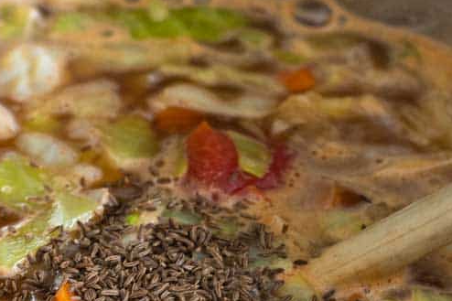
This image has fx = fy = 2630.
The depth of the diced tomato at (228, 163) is 59.8 cm.
